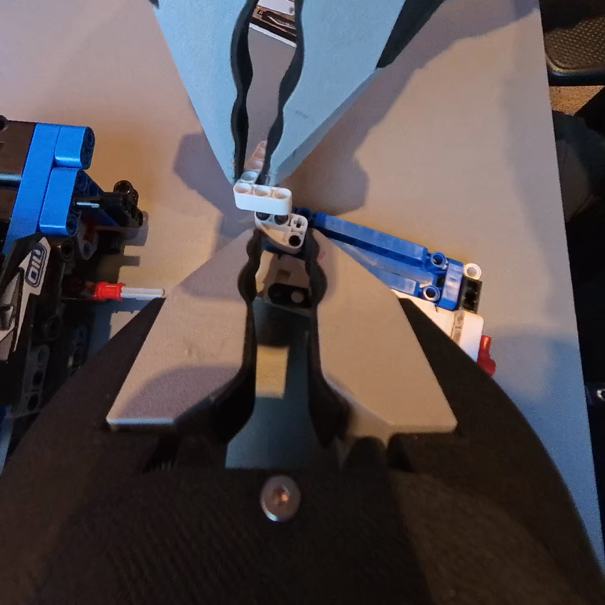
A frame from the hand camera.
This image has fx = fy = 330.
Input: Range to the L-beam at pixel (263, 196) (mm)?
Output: Roughly 123 mm.
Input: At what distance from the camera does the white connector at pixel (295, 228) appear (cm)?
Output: I'd say 14.0 cm.
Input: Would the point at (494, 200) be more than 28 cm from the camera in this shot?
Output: No
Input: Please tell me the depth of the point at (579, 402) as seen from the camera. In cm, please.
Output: It's roughly 16.4 cm from the lens.
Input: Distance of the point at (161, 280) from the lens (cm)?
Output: The point at (161, 280) sits about 14.5 cm away.
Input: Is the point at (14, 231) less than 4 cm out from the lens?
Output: No
